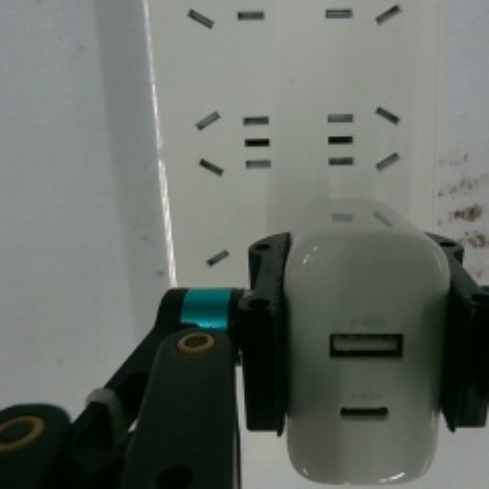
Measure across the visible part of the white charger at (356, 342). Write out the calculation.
Physical size ≈ 2.9 cm
Endpoints: (288, 342), (443, 342)
Apparent size = 443 − 288 = 155 px
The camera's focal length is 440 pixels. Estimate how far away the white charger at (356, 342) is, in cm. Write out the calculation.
Depth = focal length × physical size ÷ apparent size = 440 × 2.9 ÷ 155 = 8.2 cm
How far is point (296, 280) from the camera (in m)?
0.080
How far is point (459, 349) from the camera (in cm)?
7.9
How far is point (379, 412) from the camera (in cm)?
8.5
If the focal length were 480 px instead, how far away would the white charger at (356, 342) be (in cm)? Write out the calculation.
Depth = focal length × physical size ÷ apparent size = 480 × 2.9 ÷ 155 = 9.0 cm
